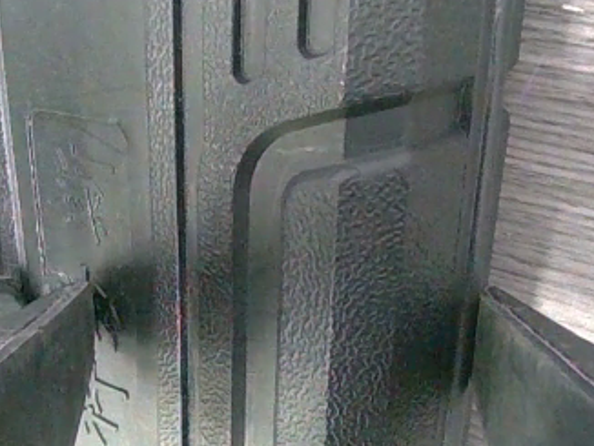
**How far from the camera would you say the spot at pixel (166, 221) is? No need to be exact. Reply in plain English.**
13 cm, roughly.

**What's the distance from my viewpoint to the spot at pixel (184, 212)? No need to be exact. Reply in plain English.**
The depth is 13 cm.

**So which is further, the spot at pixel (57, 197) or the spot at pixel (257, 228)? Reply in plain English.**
My answer is the spot at pixel (57, 197).

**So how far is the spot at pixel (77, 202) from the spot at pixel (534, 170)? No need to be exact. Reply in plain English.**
~10 cm

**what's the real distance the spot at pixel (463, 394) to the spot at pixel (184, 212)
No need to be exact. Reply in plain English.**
It comes to 6 cm.

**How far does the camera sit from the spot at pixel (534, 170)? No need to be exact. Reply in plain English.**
The spot at pixel (534, 170) sits about 16 cm away.

